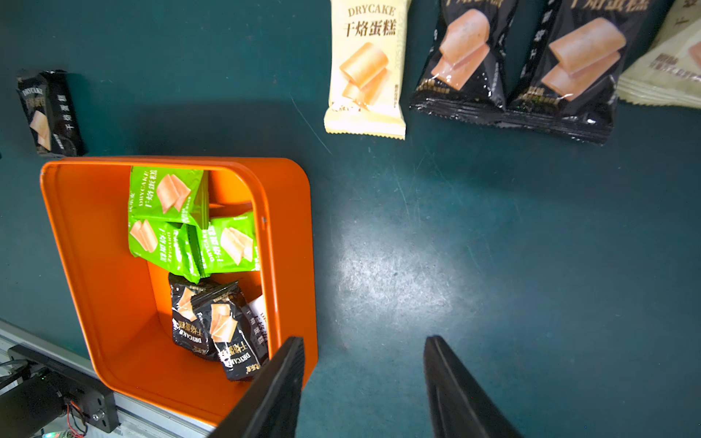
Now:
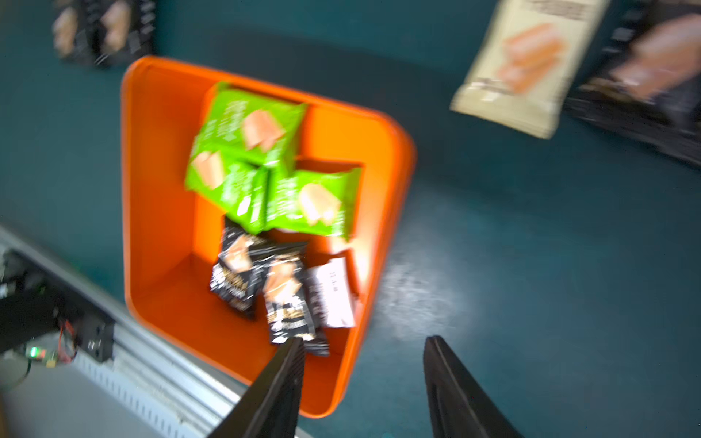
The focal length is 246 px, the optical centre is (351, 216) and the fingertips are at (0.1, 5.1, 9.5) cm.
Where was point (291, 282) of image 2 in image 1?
[230, 320]
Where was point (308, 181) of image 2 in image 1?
[223, 226]
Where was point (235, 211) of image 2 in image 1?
[175, 266]
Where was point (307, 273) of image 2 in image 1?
[246, 307]
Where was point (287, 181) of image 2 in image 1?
[208, 230]
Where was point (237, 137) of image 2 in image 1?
[156, 203]
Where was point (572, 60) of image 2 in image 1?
[396, 69]
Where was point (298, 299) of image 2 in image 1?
[239, 334]
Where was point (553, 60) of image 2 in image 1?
[384, 72]
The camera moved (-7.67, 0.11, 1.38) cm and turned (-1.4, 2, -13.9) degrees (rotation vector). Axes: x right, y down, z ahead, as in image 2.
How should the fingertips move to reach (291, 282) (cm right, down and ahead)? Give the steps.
Same point in image 1: (230, 320)
Lens distortion: small
Without the rotation = (230, 320) rotated by (1.4, -2, 13.9) degrees = (199, 282)
Parallax in x = 199 - 291 = -92 px
Pixels from centre = 199 - 351 = -152 px
Depth = (focal length * move right - pixels from centre * move ahead) / parallax = (246 * (-7.67) - (-152) * 1.38) / (-92) = (-1886.82 - (-209.76)) / (-92) = -1677.06 / (-92) = 18.2 cm
Right of the camera: about -4.5 cm
Down from the camera: about 4.5 cm
From the fingertips = (right, down, depth) - fingertips = (-4.5, 4.5, 18.2) - (0.1, 5.1, 9.5) = (-4.6, -0.6, 8.7) cm
Would the fingertips close on that exact spot? no
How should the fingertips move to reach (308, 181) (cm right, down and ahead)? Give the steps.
Same point in image 1: (223, 226)
Lens distortion: small
Without the rotation = (223, 226) rotated by (1.4, -2, 13.9) degrees = (214, 187)
Parallax in x = 214 - 308 = -94 px
Pixels from centre = 214 - 351 = -137 px
Depth = (focal length * move right - pixels from centre * move ahead) / parallax = (246 * (-7.67) - (-137) * 1.38) / (-94) = (-1886.82 - (-189.06)) / (-94) = -1697.76 / (-94) = 18.1 cm
Right of the camera = (x - centre x) * depth / focal length = (308 - 351) * 18.1 / 246 = -3.2 cm
Down from the camera = (y - centre y) * depth / focal length = (181 - 216) * 18.1 / 246 = -2.6 cm
From the fingertips = (right, down, depth) - fingertips = (-3.2, -2.6, 18.1) - (0.1, 5.1, 9.5) = (-3.3, -7.7, 8.6) cm
Would the fingertips close on that exact spot? no
